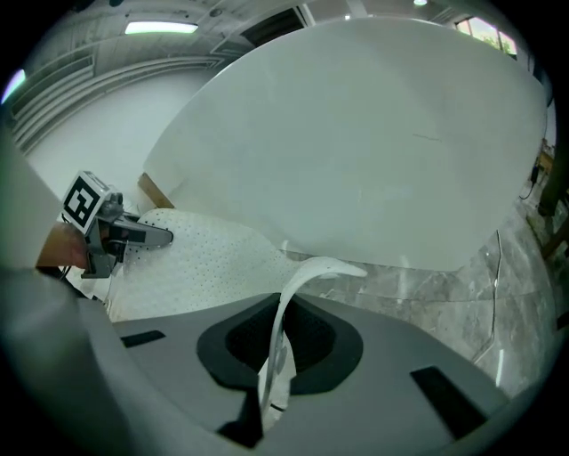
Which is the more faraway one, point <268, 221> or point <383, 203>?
Point <268, 221>.
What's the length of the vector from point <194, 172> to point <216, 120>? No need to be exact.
9 inches.
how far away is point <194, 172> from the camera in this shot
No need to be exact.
16 inches.
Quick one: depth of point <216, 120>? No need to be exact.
10 inches.
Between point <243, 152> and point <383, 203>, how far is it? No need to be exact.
14 inches.
